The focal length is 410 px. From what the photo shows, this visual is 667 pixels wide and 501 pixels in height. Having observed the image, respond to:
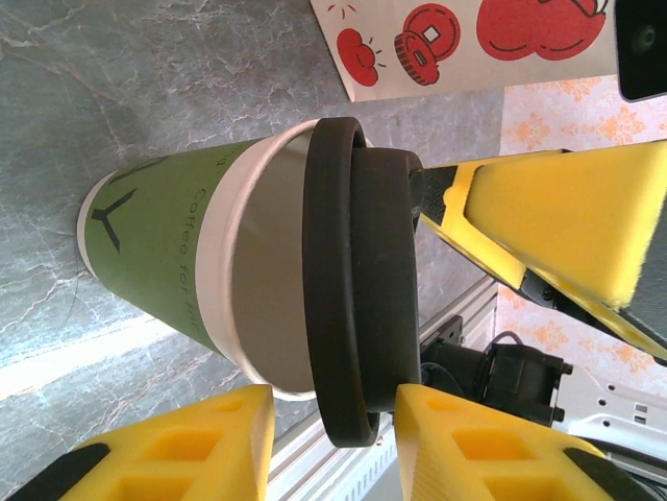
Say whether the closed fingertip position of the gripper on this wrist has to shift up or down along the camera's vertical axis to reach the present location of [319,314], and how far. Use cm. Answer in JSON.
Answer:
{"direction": "up", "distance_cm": 2.2}

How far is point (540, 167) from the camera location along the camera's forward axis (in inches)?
3.61

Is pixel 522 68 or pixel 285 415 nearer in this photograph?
pixel 522 68

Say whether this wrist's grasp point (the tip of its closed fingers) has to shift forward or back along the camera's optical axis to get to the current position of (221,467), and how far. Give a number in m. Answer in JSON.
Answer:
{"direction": "back", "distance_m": 0.035}

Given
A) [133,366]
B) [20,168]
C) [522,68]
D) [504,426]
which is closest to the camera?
[504,426]

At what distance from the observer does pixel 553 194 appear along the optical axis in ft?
0.295

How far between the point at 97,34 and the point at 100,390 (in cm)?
15.5

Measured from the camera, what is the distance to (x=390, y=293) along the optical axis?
0.286 ft

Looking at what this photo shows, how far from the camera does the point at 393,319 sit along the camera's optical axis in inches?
3.45

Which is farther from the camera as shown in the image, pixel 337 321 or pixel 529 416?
pixel 529 416

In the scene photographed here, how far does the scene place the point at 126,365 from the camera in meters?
0.196

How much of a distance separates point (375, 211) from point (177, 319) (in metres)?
0.069

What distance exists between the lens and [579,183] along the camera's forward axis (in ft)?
0.285

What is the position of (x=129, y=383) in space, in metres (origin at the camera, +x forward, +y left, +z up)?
(0.199, 0.097, -0.064)

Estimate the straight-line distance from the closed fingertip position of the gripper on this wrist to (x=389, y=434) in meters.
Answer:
0.410

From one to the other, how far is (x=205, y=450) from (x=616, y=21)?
0.193 metres

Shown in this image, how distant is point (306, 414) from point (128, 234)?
9.41 inches

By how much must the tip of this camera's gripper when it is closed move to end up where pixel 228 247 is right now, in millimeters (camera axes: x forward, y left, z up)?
(0, 24, 36)

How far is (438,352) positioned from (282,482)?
258mm

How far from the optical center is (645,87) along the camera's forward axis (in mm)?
149

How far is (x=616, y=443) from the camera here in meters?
0.375

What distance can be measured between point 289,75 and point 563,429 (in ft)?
1.313

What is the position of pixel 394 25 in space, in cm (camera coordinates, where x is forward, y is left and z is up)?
(25.1, -4.1, 13.9)

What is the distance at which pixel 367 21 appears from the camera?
10.11 inches

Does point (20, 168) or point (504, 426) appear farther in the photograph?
point (20, 168)

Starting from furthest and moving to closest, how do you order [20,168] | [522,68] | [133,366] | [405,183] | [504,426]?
[522,68], [133,366], [20,168], [405,183], [504,426]

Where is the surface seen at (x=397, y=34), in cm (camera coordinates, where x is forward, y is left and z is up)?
(25.4, -4.3, 13.5)
